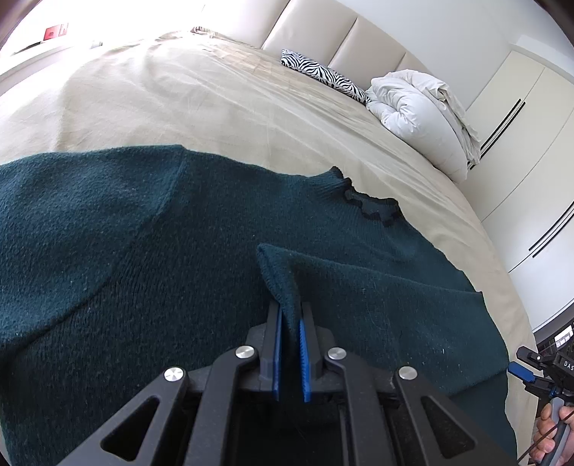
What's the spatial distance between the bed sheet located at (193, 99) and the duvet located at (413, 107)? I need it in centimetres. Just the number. 104.5
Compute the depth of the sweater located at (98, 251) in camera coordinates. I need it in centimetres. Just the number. 9.3
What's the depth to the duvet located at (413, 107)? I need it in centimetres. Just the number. 88.5
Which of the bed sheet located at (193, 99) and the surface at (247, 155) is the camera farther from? bed sheet located at (193, 99)
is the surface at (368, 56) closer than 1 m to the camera No
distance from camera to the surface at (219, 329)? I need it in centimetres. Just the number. 10.8
